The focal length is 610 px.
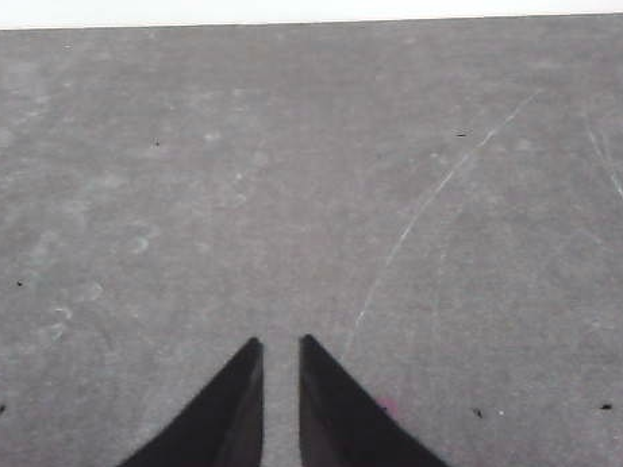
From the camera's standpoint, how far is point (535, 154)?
43.4cm

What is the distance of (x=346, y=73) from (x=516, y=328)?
1.086ft

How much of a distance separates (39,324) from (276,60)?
1.237 ft

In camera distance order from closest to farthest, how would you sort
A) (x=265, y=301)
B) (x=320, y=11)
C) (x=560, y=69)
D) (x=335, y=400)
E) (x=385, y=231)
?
(x=335, y=400)
(x=265, y=301)
(x=385, y=231)
(x=560, y=69)
(x=320, y=11)

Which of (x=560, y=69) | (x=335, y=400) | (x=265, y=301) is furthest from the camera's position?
(x=560, y=69)

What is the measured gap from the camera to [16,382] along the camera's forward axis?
0.26m

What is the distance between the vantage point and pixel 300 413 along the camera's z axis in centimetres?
11.5

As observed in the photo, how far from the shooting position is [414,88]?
530mm

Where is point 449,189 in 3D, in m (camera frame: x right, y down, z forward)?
(0.088, -0.028, 0.394)

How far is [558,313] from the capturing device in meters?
0.30

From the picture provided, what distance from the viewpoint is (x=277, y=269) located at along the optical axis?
1.078ft

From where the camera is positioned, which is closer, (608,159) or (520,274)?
(520,274)

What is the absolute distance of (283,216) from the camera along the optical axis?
0.37m

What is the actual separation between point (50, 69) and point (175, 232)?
0.31 metres

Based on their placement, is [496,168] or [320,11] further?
[320,11]

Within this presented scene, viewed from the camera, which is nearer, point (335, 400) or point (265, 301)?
point (335, 400)

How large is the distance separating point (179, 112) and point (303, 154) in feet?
0.40

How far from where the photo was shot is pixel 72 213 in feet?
1.21

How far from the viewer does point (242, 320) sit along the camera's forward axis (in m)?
0.30

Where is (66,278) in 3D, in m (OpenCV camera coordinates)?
(-0.130, 0.024, 0.320)

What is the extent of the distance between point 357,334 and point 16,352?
0.518 feet

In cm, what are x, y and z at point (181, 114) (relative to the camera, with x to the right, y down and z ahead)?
(-10.5, -9.7, 48.7)
